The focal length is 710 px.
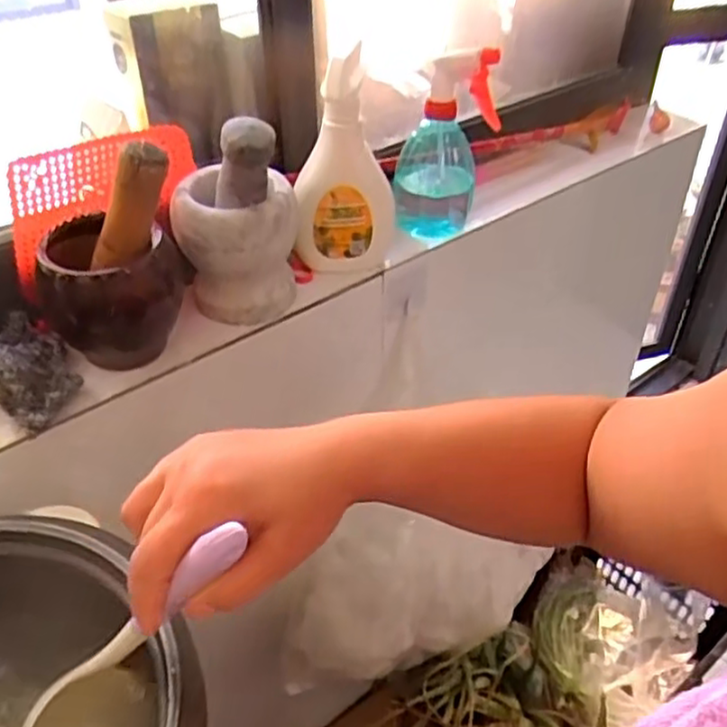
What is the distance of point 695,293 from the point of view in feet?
6.857

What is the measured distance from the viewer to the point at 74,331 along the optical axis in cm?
54.6

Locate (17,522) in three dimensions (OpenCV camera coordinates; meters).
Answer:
(-0.231, 0.106, 0.472)

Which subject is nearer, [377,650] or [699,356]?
[377,650]

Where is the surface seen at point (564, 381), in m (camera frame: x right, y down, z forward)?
(0.387, 0.036, 1.361)

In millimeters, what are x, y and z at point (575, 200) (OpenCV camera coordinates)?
(268, -205, 891)

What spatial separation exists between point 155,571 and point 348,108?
1.341 feet

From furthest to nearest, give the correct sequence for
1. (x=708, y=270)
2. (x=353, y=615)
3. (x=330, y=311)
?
(x=708, y=270) > (x=353, y=615) > (x=330, y=311)

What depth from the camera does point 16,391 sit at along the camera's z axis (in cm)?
51.0

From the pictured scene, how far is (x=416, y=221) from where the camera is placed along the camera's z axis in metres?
0.765

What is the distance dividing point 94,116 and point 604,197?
63.8cm

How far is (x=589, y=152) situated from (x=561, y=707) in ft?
2.689

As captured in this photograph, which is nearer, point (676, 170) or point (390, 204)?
point (390, 204)

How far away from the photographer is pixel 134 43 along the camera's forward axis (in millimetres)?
637

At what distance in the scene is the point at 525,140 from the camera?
2.794 ft

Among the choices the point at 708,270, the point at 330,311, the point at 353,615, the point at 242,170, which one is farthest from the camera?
the point at 708,270

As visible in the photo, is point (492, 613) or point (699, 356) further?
point (699, 356)

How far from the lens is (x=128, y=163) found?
0.469 m

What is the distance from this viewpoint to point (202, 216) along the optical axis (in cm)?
55.7

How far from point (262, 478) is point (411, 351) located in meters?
0.451

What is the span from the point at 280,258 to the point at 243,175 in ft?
0.329

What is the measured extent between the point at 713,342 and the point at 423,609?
1.668 metres

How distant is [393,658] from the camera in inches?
33.30
